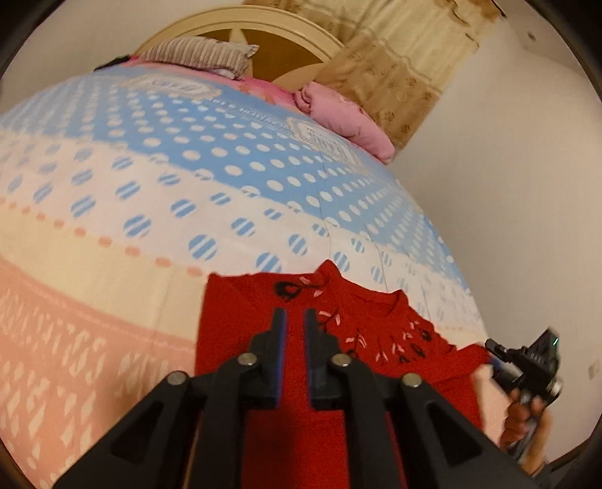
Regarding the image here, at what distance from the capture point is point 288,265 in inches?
10.17

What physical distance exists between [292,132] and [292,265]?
527 mm

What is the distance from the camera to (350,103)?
113.9 cm

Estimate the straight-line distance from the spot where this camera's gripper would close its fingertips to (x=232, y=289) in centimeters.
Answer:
7.9

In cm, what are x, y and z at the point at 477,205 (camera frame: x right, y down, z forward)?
(120.3, -33.6, 112.3)

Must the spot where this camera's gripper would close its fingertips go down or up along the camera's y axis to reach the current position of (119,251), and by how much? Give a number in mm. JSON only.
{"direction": "up", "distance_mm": 40}

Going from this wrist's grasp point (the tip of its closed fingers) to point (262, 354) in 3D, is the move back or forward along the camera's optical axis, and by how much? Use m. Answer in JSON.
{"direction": "back", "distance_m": 0.052}

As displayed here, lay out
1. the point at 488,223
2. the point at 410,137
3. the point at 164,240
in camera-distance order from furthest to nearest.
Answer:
1. the point at 410,137
2. the point at 488,223
3. the point at 164,240

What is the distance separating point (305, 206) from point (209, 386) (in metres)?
0.33

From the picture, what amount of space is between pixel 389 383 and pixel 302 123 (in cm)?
88.4

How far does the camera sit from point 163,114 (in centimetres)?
35.7

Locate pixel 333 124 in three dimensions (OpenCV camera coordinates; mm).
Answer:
(181, -612, 928)

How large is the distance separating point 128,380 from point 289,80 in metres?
1.56

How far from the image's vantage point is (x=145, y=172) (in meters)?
0.23

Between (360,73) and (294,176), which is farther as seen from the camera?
(360,73)

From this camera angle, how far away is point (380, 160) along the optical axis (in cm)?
108.6

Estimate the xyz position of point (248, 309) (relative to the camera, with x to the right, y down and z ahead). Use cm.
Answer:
(-3.9, 4.5, 18.7)

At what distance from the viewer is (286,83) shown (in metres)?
1.14

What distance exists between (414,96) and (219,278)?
1.75 metres

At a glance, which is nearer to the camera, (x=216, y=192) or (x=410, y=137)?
(x=216, y=192)

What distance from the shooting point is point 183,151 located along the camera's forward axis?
303 millimetres

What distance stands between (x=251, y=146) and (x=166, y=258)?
32.5 centimetres

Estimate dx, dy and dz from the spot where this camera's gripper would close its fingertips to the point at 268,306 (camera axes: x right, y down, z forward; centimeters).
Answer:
(-2.3, 1.1, 7.5)

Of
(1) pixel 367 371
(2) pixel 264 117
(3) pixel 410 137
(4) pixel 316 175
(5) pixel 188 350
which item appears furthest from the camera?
(3) pixel 410 137

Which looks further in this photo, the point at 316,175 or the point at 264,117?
the point at 264,117

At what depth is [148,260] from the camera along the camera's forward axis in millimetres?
175

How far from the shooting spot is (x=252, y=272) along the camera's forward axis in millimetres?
227
